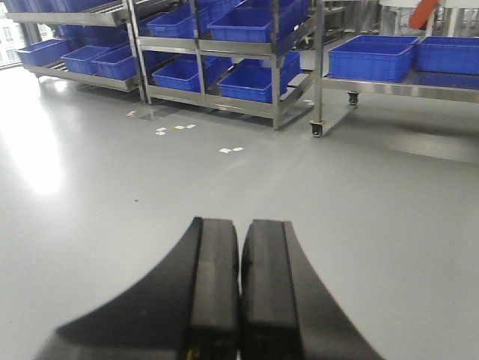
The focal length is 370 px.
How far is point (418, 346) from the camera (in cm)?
104.5
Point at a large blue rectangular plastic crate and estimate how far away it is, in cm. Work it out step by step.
Position in the image: (378, 61)
Opposite edges: (330, 59), (411, 63)
Size in pixels = sqrt((411 - 330)^2 + (63 - 59)^2) = 81 px
True size ≈ 47.1 cm
Depth = focal length * true size / size in pixels = 370 * 47.1 / 81 = 215.1 cm
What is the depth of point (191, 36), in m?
2.720
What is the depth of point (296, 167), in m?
2.004
